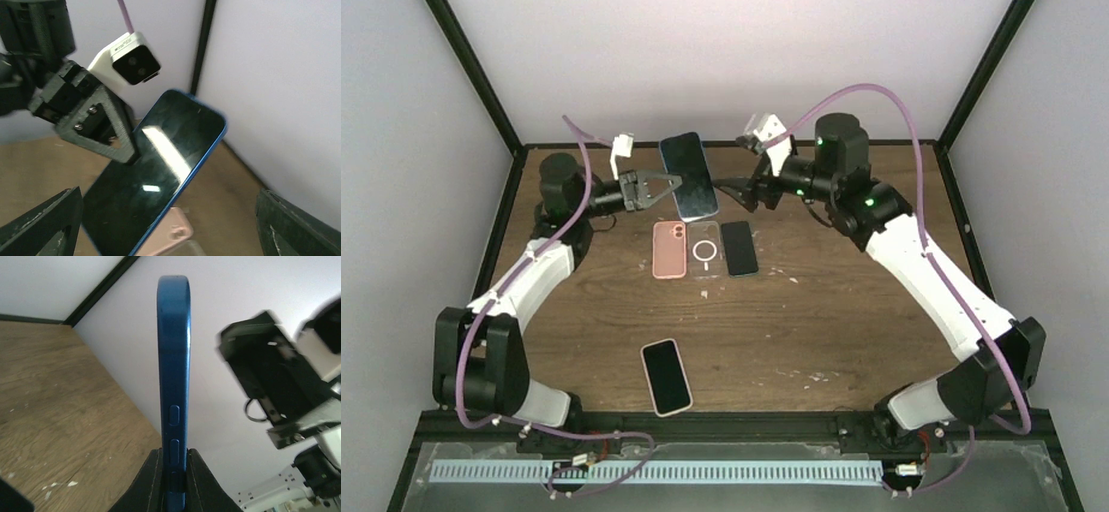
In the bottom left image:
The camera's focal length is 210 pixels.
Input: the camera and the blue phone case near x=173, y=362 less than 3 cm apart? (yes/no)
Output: No.
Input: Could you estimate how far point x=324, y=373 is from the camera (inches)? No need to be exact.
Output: 8 in.
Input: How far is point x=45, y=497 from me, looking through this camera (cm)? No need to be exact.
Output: 35 cm.
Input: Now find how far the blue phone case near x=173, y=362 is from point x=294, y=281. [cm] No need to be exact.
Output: 79 cm.
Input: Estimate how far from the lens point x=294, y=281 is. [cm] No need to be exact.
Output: 65 cm.
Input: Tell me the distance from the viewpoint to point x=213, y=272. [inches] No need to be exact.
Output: 27 in.
